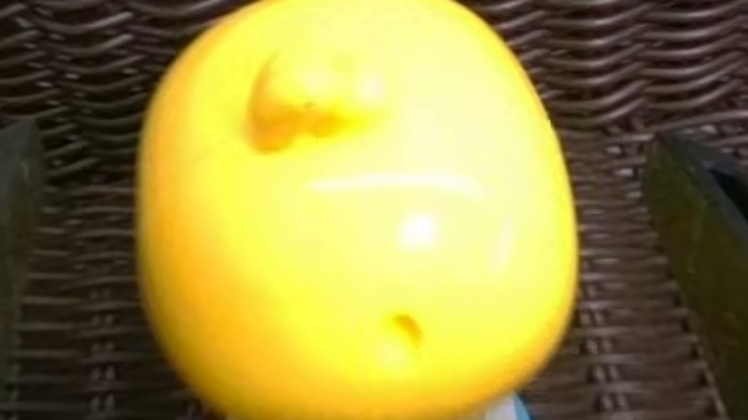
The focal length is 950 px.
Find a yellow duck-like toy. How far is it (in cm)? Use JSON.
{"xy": [357, 202], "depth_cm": 8.9}
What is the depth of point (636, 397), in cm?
19.4
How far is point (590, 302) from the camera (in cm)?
20.3
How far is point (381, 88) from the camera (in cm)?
8.8
